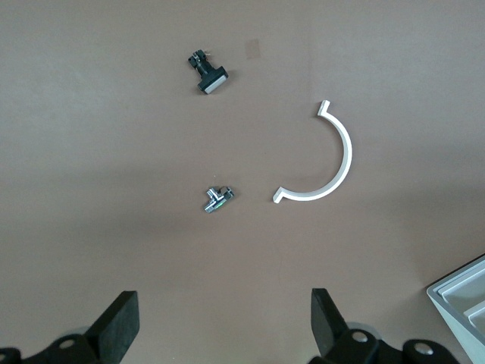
<question>How far must the arm move sideways so the gripper is aligned with the curved strip? Reply in plain English.</question>
<answer>Roughly 10.7 centimetres to the right.</answer>
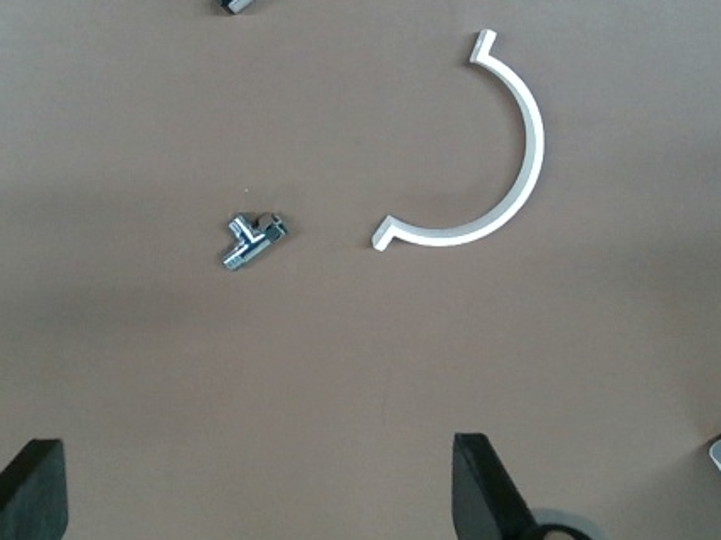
<question>How far must the arm move sideways so the gripper is aligned with the curved strip? Reply in plain English.</question>
<answer>Roughly 8.4 centimetres to the right.</answer>
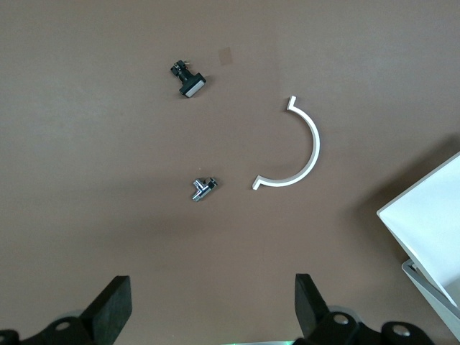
<question>How far must the arm move sideways so the gripper is aligned with the curved strip? Reply in plain English.</question>
<answer>Roughly 6.7 centimetres to the right.</answer>
